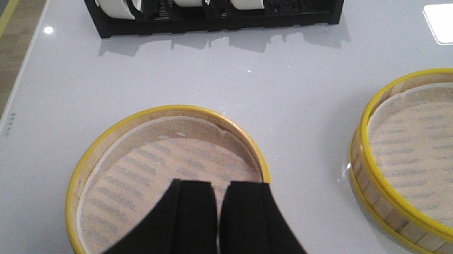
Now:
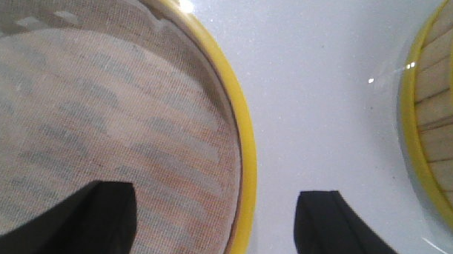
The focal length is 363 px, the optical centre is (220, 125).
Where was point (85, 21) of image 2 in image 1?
[188, 134]
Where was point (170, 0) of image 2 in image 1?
[229, 121]
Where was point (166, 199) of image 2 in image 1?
hidden
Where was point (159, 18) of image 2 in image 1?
[223, 130]
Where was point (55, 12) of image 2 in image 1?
[175, 132]
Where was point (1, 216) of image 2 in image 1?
hidden
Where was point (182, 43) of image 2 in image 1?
[233, 139]
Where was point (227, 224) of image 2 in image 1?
hidden
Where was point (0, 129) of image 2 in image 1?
[149, 182]
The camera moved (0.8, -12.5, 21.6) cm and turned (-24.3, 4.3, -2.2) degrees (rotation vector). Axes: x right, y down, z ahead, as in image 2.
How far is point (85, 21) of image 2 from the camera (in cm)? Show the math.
In image 1: (188, 134)
Lens distortion: small
Corrected for the turn = (188, 134) rotated by (24.3, -4.3, 2.2) degrees = (159, -31)
Shift in x = 159 - 85 = 74 px
Pixels from centre = 159 - 220 = -61 px
Depth = (focal length × move right - pixels from centre × move ahead) / shift = (363 × 0.8 - (-61) × 21.6) / 74 = (290.4 - (-1317.6)) / 74 = 1608 / 74 = 21.7 cm
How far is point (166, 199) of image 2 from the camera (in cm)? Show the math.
In image 1: hidden, so can't triangulate
Estimated depth ≈ 20.3 cm
